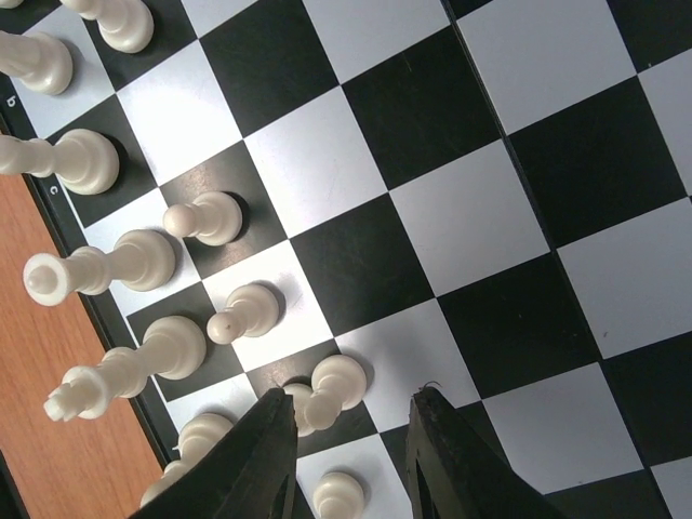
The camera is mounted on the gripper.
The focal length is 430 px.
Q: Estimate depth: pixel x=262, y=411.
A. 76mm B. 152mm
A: A.
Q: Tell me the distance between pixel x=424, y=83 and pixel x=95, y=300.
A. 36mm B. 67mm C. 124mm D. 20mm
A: C.
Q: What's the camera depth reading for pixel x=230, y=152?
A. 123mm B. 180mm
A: A.
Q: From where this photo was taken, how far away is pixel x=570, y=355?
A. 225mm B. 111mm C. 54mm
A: B.
